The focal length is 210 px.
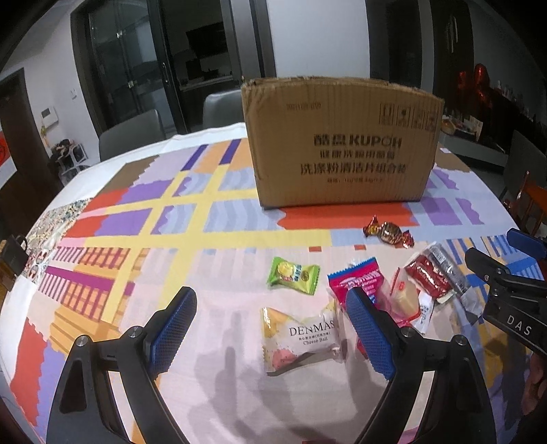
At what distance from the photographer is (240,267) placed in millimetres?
215

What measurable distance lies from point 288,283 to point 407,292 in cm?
10.9

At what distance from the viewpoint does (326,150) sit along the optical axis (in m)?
0.206

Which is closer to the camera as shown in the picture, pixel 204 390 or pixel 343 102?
pixel 204 390

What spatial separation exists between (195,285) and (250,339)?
84 millimetres

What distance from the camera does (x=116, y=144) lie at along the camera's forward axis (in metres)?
0.674

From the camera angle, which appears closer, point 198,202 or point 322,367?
point 322,367

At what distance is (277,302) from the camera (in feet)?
0.604

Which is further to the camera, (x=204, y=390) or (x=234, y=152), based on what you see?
(x=234, y=152)

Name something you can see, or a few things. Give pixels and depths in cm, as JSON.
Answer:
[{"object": "pink packet", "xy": [356, 278], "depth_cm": 16.0}, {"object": "red packet", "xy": [427, 277], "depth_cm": 16.0}, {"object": "patterned cloth", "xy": [171, 212], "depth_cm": 30.0}, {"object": "gold-brown twisted candy", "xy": [388, 232], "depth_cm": 20.5}, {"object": "torn-topped cardboard box", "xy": [342, 143], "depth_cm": 19.9}, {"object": "green candy packet", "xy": [294, 275], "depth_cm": 18.8}]

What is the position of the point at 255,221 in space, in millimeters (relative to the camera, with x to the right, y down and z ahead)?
(-19, -13, 260)

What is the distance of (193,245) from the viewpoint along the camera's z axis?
0.244 m

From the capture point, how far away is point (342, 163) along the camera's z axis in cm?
21.6

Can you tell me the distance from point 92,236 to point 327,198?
41.4 cm

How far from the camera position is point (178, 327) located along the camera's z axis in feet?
0.277

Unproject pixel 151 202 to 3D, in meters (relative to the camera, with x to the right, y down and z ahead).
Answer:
(-0.216, -0.054, 0.332)

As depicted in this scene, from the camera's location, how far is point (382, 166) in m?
0.213

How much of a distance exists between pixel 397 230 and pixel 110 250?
0.397 m
